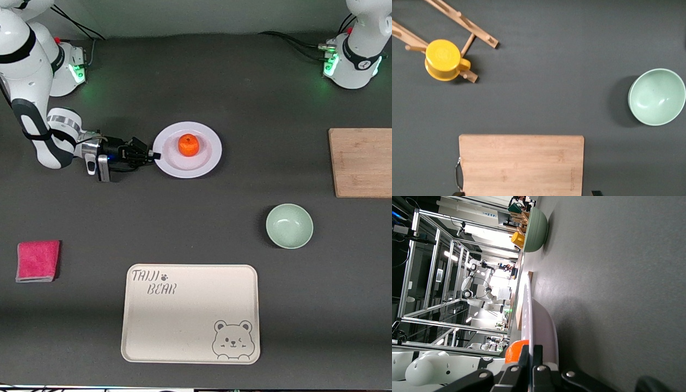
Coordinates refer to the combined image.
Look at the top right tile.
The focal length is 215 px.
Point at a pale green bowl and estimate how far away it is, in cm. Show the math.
Location: (657, 97)
Endpoints: (642, 74), (673, 120)
Span in pixels = √((673 − 642)² + (120 − 74)²) = 55 px
Actual span ≈ 13.4 cm
Distance = focal length × actual span ÷ span in pixels = 215 × 13.4 ÷ 55 = 52.4 cm
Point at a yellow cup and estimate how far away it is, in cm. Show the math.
Location: (444, 59)
Endpoints: (428, 43), (456, 76)
Span in pixels = √((456 − 428)² + (76 − 43)²) = 43 px
Actual span ≈ 9.0 cm
Distance = focal length × actual span ÷ span in pixels = 215 × 9.0 ÷ 43 = 45.0 cm
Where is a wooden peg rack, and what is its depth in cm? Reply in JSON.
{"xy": [450, 11], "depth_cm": 48.2}
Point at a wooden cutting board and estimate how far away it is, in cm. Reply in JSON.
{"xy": [522, 175], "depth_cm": 58.5}
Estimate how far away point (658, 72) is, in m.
0.514
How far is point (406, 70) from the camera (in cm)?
55.0
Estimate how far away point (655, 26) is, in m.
0.531
